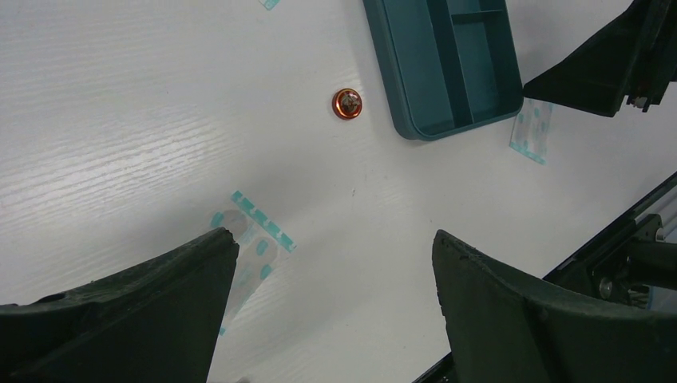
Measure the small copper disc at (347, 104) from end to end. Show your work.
Actual size ≈ 2.6 cm
Endpoints: (347, 88), (347, 119)
Apparent size = 119 − 88 = 31 px
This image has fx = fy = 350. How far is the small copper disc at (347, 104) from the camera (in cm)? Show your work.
Depth = focal length × actual size ÷ apparent size = 350 × 2.6 ÷ 31 = 29.4 cm
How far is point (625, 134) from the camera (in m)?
0.505
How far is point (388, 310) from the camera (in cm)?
32.0
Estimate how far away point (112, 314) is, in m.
0.071
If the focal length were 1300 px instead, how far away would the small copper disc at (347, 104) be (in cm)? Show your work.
Depth = focal length × actual size ÷ apparent size = 1300 × 2.6 ÷ 31 = 109.0 cm
